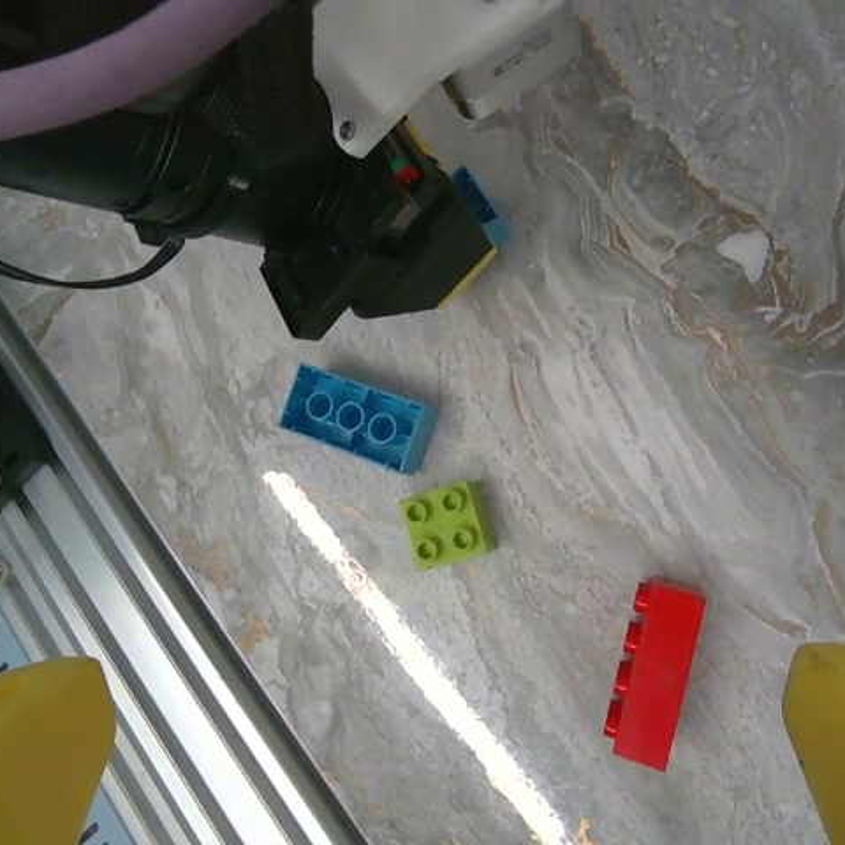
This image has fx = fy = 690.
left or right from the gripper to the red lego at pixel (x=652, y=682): Right
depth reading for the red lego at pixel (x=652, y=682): 0.247m
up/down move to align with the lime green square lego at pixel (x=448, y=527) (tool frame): 0.090m down
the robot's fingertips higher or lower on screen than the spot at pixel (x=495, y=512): Lower
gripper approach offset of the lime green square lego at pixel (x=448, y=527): 0.173m
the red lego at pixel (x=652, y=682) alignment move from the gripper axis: 0.076m right, 0.118m down
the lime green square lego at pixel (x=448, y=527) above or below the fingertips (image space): Above
